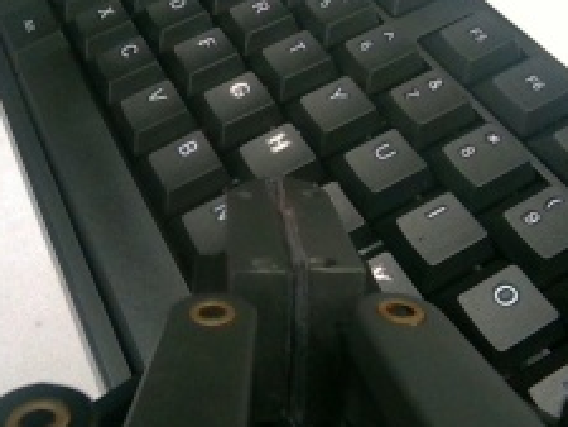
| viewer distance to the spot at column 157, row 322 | 0.10 metres |
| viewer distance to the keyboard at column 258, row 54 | 0.14 metres |
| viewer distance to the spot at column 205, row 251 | 0.11 metres |
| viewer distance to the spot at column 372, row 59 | 0.14 metres |
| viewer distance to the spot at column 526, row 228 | 0.11 metres |
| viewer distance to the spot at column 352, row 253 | 0.08 metres |
